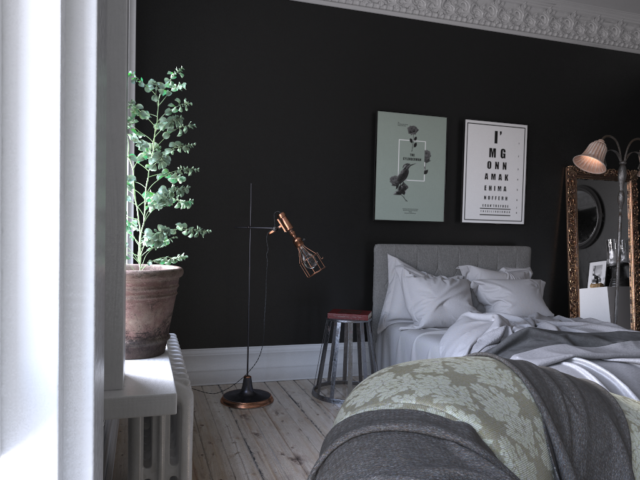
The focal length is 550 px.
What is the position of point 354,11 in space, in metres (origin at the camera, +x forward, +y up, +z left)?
(5.29, 2.29, -0.33)

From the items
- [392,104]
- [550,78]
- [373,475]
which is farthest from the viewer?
[550,78]

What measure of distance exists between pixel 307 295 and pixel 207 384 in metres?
1.21

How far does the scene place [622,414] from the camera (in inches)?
52.2

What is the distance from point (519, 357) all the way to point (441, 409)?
8.61ft

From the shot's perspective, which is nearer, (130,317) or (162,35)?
(130,317)

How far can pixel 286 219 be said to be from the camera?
4434 millimetres

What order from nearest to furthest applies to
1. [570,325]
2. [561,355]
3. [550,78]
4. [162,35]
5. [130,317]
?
1. [130,317]
2. [561,355]
3. [570,325]
4. [162,35]
5. [550,78]

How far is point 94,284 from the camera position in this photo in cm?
64

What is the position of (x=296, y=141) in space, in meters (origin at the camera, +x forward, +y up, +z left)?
(5.17, 1.02, 0.22)

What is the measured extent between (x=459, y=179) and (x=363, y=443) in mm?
5165

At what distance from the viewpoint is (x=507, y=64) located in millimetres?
5827

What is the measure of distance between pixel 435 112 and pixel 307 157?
1.45 m

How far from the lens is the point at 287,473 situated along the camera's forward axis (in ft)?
10.6

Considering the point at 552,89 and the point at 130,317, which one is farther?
the point at 552,89

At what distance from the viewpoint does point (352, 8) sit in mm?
5259

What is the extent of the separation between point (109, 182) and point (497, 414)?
4.17 ft

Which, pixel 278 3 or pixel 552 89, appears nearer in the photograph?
pixel 278 3

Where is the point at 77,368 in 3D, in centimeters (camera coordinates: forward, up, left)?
(64, -14, 28)

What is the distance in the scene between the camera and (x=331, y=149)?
17.3ft

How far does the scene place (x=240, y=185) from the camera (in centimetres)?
503

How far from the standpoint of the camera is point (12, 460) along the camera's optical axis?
567 mm

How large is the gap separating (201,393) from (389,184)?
261 cm
